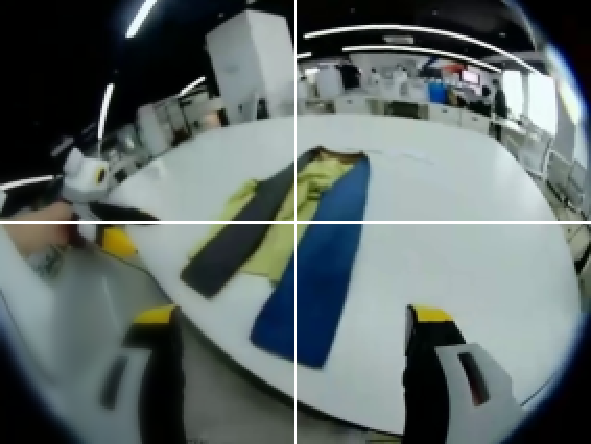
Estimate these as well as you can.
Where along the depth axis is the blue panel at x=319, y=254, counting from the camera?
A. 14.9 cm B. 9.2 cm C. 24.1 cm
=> C
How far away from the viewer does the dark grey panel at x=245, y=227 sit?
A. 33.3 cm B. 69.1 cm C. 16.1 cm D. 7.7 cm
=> A
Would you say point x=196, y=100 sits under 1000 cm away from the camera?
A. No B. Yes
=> B
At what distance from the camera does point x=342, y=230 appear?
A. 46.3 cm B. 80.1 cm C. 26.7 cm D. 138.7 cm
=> C
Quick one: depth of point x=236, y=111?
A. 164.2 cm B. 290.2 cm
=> B
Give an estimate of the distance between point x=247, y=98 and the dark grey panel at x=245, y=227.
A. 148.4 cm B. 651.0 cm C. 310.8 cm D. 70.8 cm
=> C
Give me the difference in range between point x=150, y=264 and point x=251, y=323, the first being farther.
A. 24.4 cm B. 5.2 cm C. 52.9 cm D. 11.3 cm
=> D
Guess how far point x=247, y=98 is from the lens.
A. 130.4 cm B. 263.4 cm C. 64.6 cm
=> B
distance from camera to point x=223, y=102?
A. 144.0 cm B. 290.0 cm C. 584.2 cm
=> B
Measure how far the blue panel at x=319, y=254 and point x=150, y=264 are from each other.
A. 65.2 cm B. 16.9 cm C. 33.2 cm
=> C
